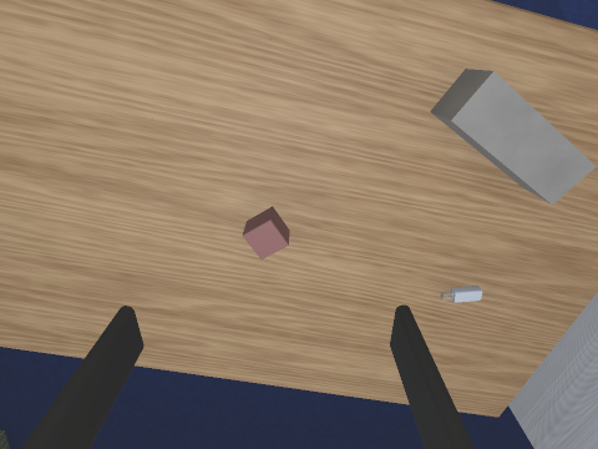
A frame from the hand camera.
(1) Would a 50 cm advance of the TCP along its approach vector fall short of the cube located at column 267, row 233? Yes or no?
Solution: no
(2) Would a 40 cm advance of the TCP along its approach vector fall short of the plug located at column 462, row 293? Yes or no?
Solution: no
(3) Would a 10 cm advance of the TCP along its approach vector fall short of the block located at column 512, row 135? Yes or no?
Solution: yes
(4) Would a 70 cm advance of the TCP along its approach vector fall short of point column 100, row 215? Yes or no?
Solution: no
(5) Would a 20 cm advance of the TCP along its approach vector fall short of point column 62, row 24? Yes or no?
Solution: yes
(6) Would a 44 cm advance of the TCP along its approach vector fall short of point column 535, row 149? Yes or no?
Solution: no
